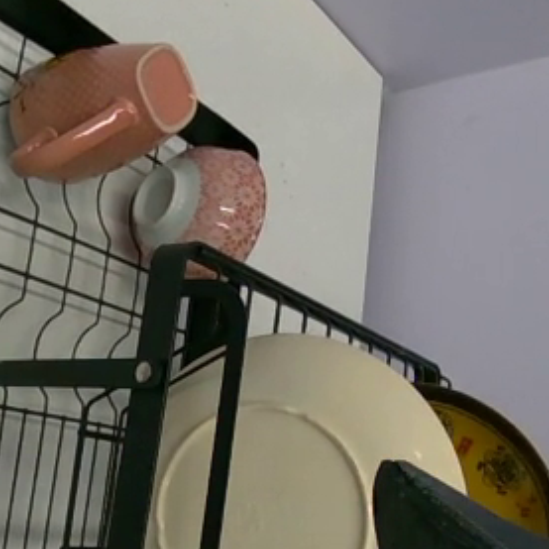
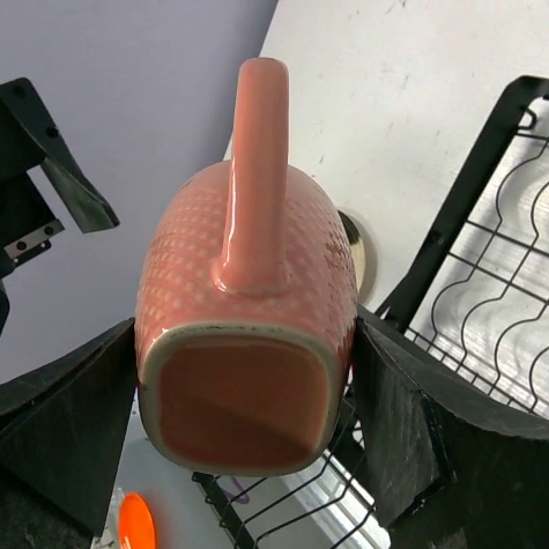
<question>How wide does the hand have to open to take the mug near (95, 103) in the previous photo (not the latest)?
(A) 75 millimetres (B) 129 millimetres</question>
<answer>A</answer>
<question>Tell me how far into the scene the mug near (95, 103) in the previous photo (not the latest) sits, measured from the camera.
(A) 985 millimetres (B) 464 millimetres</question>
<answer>B</answer>
